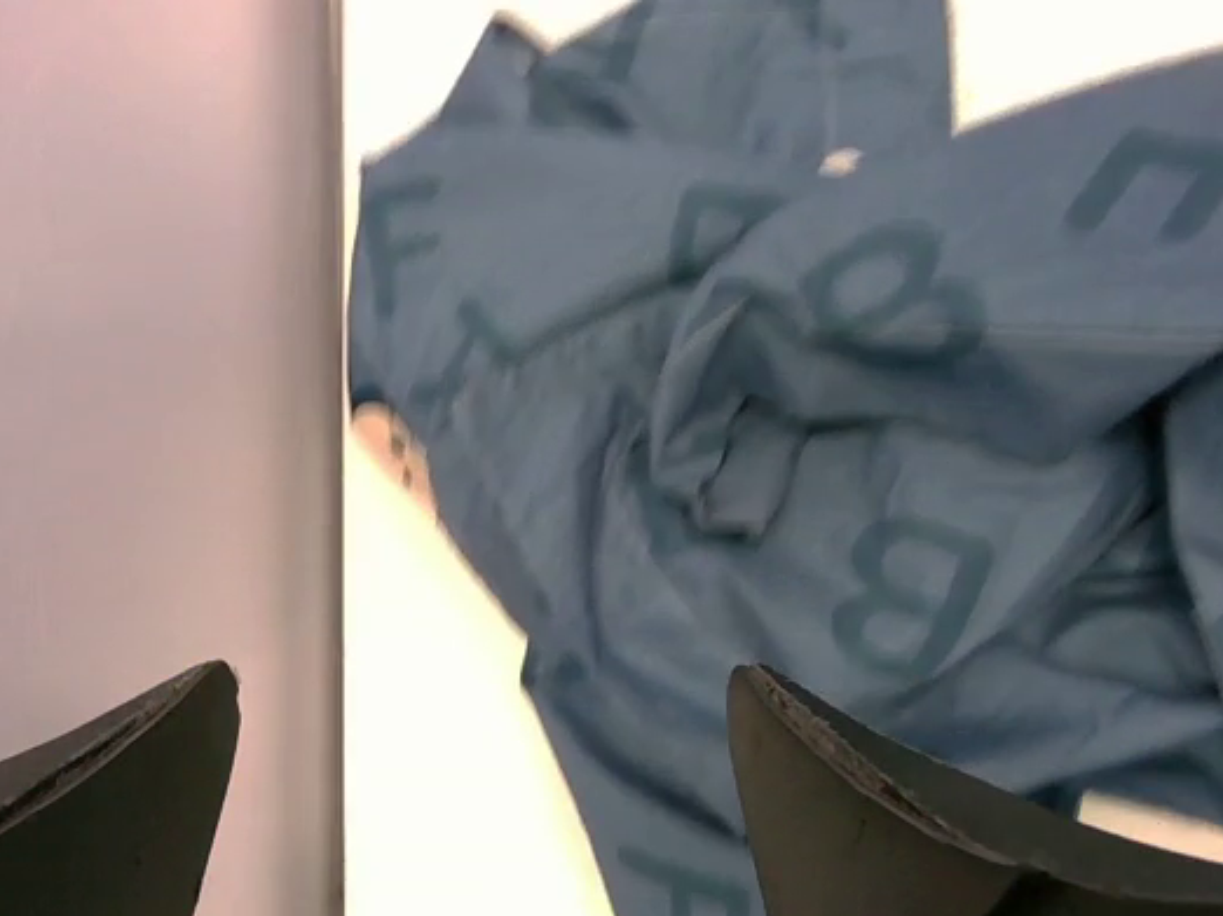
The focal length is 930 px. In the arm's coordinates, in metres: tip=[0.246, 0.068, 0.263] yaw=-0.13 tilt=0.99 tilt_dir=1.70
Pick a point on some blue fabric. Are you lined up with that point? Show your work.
Blue fabric: at (903, 432)
Spot straight below the gripper: (714, 651)
Gap right in the picture ≈ 0.065 m
Gap up in the picture ≈ 0.076 m
Picture right, in the arm's axes = (cos(yaw), sin(yaw)) = (cos(-0.13), sin(-0.13)) = (0.992, -0.130)
Picture up, in the arm's axes = (-sin(yaw), cos(yaw)) = (0.130, 0.992)
Move = gap right × picture right + gap up × picture up = 0.065 × (0.992, -0.130) + 0.076 × (0.130, 0.992) = (0.074, 0.067) m
Target = tip + move = (0.246, 0.068) + (0.074, 0.067) = (0.320, 0.135) m
Length of the move = √(0.074² + 0.067²) = 0.100 m
Lined up (within 0.02 m)? 0.100 ≥ 0.02, so no
